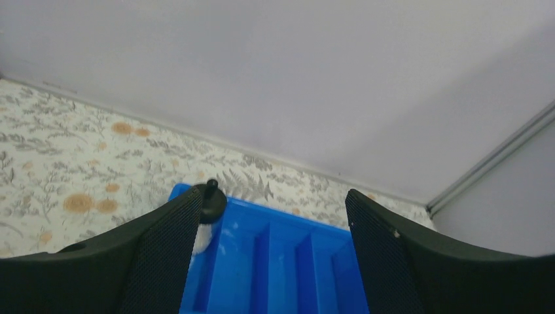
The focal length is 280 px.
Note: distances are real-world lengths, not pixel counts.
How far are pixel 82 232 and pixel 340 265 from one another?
440mm

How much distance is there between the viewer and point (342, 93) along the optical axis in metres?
0.64

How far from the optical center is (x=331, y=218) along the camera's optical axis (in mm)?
670

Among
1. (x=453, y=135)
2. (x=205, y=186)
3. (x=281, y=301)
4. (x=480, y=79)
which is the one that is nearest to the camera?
(x=205, y=186)

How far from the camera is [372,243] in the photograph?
0.11m

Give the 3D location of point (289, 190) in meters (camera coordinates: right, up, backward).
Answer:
(0.026, -0.074, -0.676)

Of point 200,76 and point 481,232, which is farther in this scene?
point 481,232

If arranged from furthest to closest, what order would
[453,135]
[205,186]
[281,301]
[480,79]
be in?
[453,135] > [480,79] > [281,301] > [205,186]

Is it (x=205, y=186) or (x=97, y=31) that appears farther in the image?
(x=97, y=31)

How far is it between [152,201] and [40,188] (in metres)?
0.17

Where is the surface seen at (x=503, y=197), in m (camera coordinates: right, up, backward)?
(0.596, -0.099, -0.738)

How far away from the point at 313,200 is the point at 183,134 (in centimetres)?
34.9

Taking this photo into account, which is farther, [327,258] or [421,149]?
[421,149]

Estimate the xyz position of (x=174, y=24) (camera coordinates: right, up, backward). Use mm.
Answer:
(-196, 254, -523)

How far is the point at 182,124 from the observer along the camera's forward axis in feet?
2.21

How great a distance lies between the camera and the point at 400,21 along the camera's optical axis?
1.760 ft

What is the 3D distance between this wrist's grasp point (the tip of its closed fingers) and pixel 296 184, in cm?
56.0

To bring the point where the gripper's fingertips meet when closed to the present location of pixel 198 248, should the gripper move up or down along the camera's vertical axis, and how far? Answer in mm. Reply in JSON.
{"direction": "down", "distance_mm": 124}

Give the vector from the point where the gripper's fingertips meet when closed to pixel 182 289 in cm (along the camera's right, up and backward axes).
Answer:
(-4.0, -3.8, 2.8)

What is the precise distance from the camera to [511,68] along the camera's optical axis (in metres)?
0.61

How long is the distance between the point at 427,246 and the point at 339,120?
2.063ft

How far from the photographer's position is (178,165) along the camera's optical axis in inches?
23.10

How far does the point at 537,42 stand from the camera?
1.882ft

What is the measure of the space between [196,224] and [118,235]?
0.06 m

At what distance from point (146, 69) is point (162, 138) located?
0.15m

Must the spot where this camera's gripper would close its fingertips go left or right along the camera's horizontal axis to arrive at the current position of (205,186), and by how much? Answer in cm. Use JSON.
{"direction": "left", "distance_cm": 10.6}

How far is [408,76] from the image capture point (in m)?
0.61
